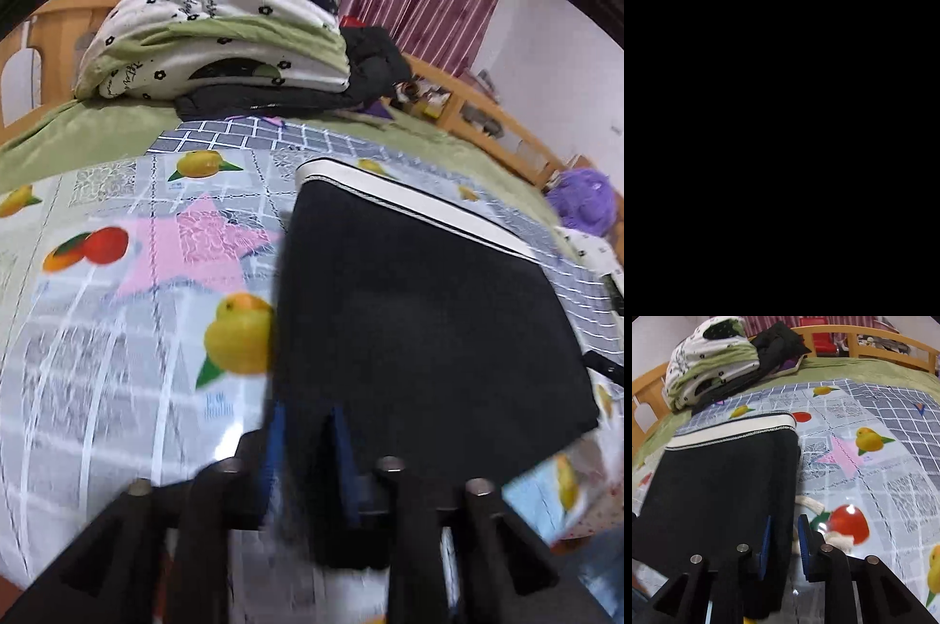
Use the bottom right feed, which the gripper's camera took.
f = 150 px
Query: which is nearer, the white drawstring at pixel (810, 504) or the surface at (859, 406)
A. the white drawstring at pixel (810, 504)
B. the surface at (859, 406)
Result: A.
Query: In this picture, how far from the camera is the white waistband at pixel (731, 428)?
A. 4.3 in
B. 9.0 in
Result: B.
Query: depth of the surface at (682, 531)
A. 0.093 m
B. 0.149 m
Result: B.
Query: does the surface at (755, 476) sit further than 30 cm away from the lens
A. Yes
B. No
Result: B.
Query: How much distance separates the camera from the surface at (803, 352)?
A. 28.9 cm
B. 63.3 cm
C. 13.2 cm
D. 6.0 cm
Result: B.
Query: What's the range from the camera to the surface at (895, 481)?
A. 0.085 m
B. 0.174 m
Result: B.
